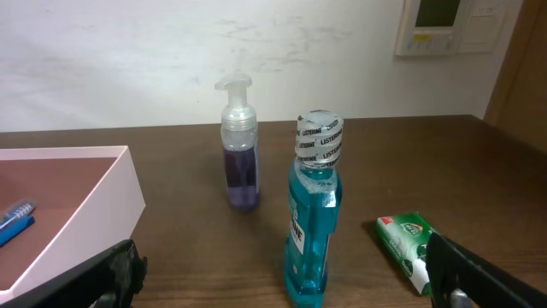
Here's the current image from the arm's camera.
The photo shows the green packet, relative to the purple pump bottle at pixel (240, 127), on the right.
Vertical direction in the photo, the blue mouthwash bottle at pixel (314, 180) to the green packet: down.
Looking at the blue mouthwash bottle at pixel (314, 180), you'd find the gripper off to the left in this shot.
